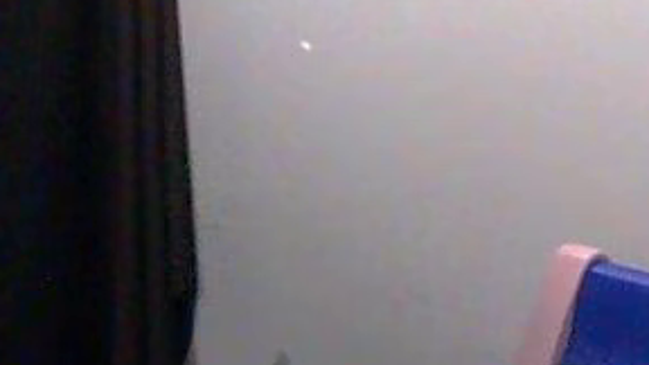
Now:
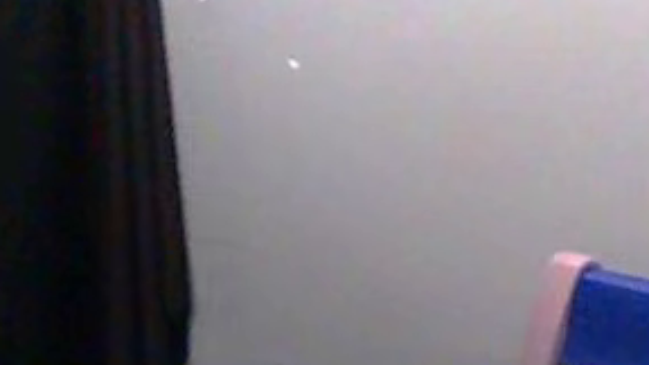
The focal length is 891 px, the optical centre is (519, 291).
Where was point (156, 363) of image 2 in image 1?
[158, 346]
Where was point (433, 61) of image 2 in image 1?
[445, 47]
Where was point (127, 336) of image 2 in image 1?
[129, 318]
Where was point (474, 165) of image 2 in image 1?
[483, 155]
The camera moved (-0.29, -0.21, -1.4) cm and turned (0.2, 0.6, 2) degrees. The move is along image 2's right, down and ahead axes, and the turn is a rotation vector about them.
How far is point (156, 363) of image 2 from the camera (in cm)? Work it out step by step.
In image 1: (158, 346)
Lens distortion: small
Without the rotation = (158, 346) rotated by (-0.2, -0.6, -2) degrees = (149, 362)
Parallax in x = 149 - 156 = -7 px, too small to triangulate
Depth by eye: about 98.7 cm
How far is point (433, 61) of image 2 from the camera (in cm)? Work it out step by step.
In image 1: (445, 47)
Lens distortion: small
Without the rotation = (445, 47) rotated by (-0.2, -0.6, -2) degrees = (427, 53)
Parallax in y = 53 - 61 = -8 px, too small to triangulate
Depth by eye: about 64.2 cm
